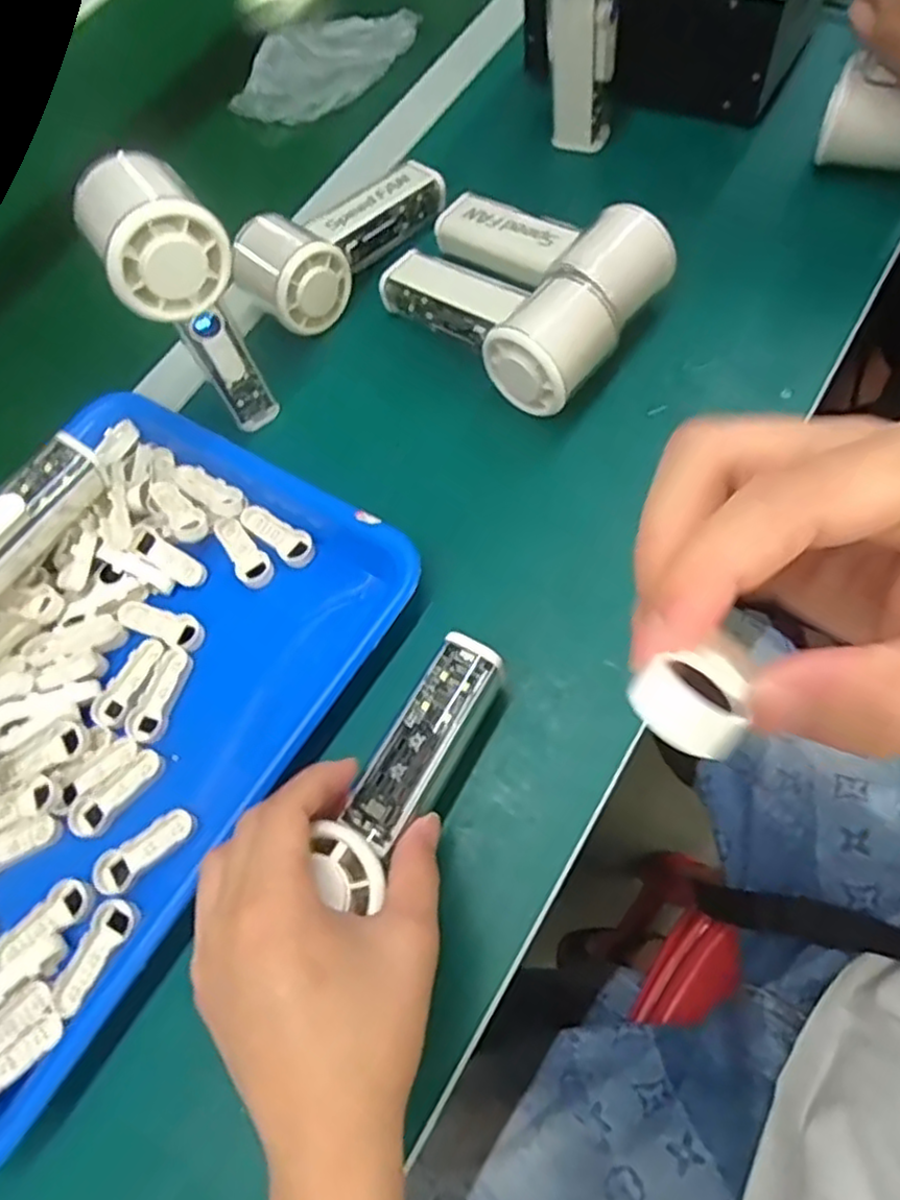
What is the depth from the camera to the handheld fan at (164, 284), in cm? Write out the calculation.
Edge pixels: (76, 185), (278, 413)
Real size across the line of sight ≈ 16.7 cm
Apparent size = sqrt((278 - 76)^2 + (413 - 185)^2) = 305 px
Focal length ≈ 720 px
Depth = focal length * real size / apparent size = 720 * 16.7 / 305 = 39.4 cm
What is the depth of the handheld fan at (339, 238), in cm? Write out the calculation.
Edge pixels: (421, 163), (275, 320)
Real size across the line of sight ≈ 14.2 cm
Apparent size = sqrt((421 - 275)^2 + (320 - 163)^2) = 214 px
Depth = focal length * real size / apparent size = 720 * 14.2 / 214 = 47.8 cm
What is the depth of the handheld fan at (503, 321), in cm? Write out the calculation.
Edge pixels: (408, 251), (582, 384)
Real size across the line of sight ≈ 13.2 cm
Apparent size = sqrt((582 - 408)^2 + (384 - 251)^2) = 219 px
Depth = focal length * real size / apparent size = 720 * 13.2 / 219 = 43.4 cm
